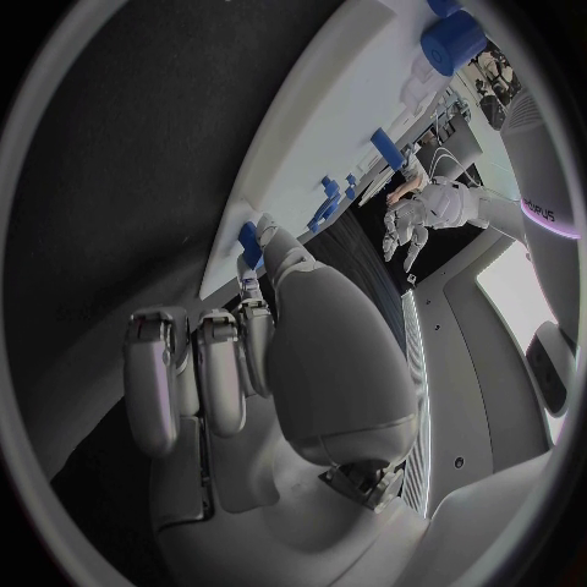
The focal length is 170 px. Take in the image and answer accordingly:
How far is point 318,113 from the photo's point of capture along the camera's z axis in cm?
6.0

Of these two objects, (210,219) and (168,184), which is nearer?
(168,184)

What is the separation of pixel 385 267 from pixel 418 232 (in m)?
2.676

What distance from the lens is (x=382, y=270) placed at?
227.9 centimetres

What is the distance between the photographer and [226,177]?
8.5 cm

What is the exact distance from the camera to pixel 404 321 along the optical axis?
2245mm

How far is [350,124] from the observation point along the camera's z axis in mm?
86

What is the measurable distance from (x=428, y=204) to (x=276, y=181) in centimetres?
44.3

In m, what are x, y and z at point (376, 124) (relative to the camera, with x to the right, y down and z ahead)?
(0.083, -0.129, 0.112)

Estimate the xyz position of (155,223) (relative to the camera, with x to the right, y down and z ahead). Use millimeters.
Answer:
(-67, -28, 64)

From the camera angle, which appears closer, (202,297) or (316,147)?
(316,147)

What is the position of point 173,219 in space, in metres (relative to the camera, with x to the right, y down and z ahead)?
(-0.063, -0.032, 0.073)

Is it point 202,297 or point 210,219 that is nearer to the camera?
point 210,219

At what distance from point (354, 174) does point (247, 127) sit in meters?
0.240

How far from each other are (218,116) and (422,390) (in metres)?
2.040

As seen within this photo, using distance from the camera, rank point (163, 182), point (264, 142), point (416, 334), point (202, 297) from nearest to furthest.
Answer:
point (163, 182) < point (264, 142) < point (202, 297) < point (416, 334)

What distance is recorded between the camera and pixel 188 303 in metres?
0.168

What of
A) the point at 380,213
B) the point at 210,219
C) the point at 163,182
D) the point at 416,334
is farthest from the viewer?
the point at 380,213

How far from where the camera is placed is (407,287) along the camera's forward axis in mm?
2678

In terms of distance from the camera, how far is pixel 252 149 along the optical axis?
7.8cm

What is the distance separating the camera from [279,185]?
94 millimetres

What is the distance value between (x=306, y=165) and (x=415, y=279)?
3.461 m

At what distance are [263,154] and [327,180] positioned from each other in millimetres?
80
